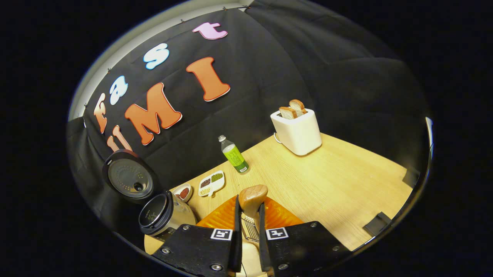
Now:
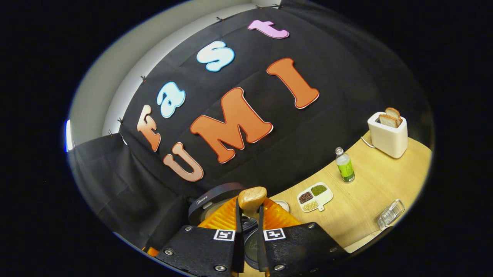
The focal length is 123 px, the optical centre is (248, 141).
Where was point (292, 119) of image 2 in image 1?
[201, 110]
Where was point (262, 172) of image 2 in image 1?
[174, 156]
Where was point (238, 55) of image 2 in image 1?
[172, 55]
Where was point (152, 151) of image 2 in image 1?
[100, 132]
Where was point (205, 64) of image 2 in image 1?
[146, 63]
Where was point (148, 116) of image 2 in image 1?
[102, 102]
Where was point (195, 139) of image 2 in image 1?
[127, 123]
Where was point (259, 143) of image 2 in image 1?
[171, 129]
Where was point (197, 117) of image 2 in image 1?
[130, 105]
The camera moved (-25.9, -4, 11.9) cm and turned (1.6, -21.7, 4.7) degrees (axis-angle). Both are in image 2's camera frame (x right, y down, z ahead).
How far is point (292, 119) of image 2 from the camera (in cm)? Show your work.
Same point in image 1: (201, 110)
Lens distortion: too large to triangulate
Depth ≈ 57.2 cm
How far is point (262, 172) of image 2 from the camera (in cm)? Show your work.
Same point in image 1: (174, 156)
Lens distortion: too large to triangulate
Depth ≈ 67.5 cm
